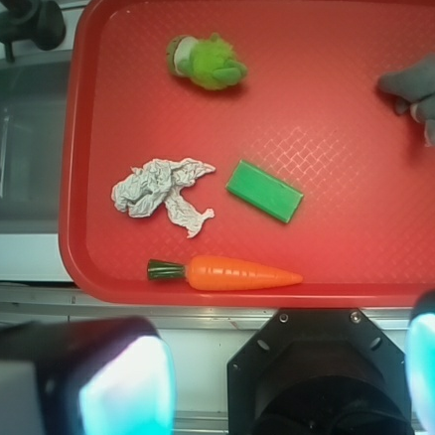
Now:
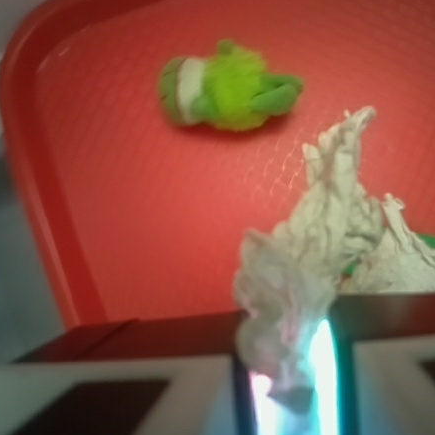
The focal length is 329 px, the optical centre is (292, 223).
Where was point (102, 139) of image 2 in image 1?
[129, 69]
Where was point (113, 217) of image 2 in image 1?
[116, 116]
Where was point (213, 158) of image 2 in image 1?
[187, 101]
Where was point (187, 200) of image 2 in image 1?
[162, 120]
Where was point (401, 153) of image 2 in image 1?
[305, 138]
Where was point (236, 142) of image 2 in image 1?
[205, 96]
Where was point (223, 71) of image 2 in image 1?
[204, 49]
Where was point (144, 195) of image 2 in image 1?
[139, 109]
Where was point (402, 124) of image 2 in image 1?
[313, 120]
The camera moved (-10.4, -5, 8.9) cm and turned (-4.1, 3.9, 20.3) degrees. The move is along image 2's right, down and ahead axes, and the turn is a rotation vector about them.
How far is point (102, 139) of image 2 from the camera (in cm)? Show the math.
Same point in image 1: (129, 69)
Lens distortion: too large to triangulate
Estimated depth ≈ 18.6 cm
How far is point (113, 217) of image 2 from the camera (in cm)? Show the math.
Same point in image 1: (116, 116)
Lens distortion: too large to triangulate
Estimated depth ≈ 18.6 cm
